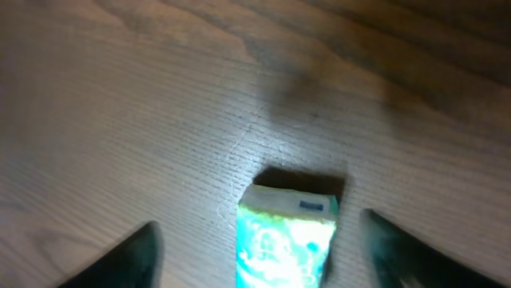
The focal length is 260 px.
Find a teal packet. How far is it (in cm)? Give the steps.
Location: (286, 217)
Opposite edges: (237, 236), (331, 238)
Span in pixels = √((331 − 237)² + (238 − 236)²) = 94 px
Real span ≈ 4.8 cm
Depth = focal length × real span / span in pixels = 260 × 4.8 / 94 = 13.3 cm
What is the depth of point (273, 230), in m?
0.128
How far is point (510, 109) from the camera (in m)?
0.113
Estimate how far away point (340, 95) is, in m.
0.133
